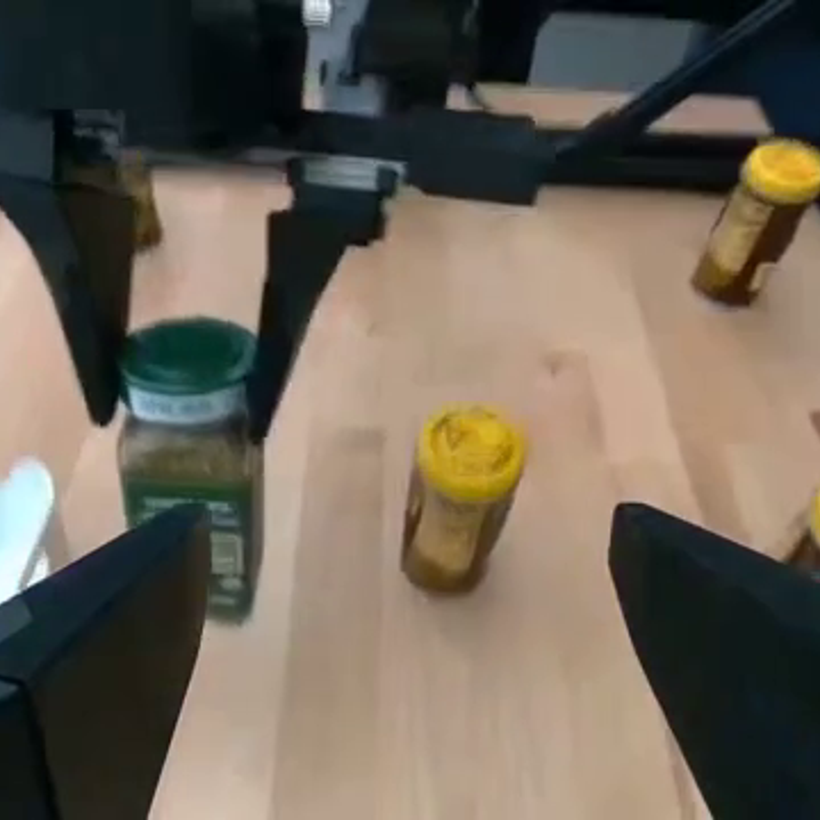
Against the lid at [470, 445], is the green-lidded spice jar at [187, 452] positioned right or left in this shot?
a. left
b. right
a
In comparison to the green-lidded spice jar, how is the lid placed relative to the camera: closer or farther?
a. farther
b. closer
a
